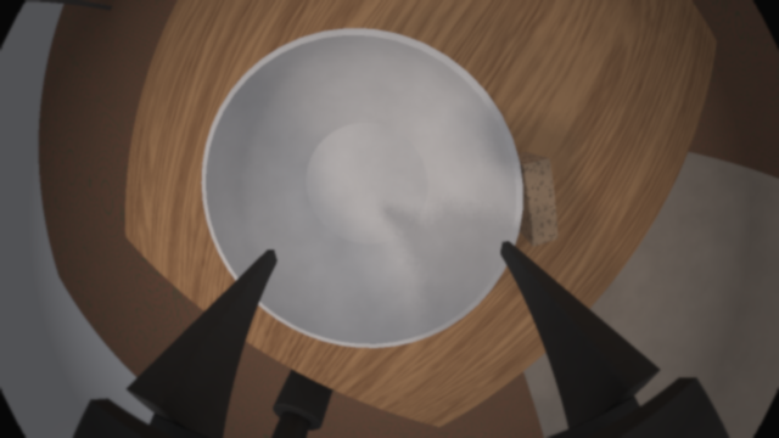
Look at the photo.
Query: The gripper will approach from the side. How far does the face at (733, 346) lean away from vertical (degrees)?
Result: 0
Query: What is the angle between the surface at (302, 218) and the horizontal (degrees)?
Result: 35
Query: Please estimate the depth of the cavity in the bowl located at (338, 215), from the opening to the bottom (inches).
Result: 3.0
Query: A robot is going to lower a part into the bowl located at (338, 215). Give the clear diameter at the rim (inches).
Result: 7.7
